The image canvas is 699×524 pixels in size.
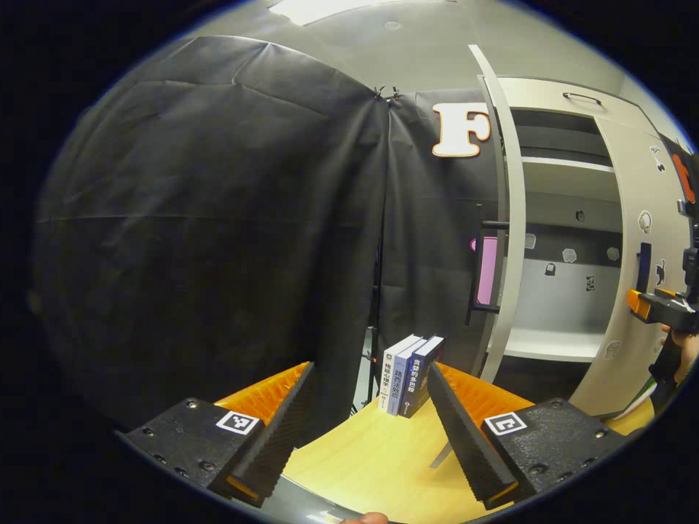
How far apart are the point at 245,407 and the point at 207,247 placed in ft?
1.43

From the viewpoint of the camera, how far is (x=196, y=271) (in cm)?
40.6

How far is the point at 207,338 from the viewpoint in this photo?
42.4 cm

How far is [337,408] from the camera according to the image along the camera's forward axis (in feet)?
2.65

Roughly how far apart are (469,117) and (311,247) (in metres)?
0.79

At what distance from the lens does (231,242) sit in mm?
460

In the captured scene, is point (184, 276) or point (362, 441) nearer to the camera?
point (184, 276)

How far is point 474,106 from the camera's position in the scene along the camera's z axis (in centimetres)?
60.3

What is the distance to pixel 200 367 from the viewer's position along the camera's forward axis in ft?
1.33

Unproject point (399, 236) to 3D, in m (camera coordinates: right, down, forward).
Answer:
(0.174, -0.104, 0.800)

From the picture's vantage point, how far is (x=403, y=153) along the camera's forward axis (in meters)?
0.80

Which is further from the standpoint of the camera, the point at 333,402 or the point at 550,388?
the point at 333,402

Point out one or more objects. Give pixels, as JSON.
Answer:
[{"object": "table", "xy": [375, 458]}]

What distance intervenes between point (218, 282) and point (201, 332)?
13.5 cm

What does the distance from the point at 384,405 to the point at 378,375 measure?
30.7 centimetres

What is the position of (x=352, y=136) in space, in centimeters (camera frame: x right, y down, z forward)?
(-0.1, -47.3, 67.2)

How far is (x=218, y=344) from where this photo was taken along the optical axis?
442 mm
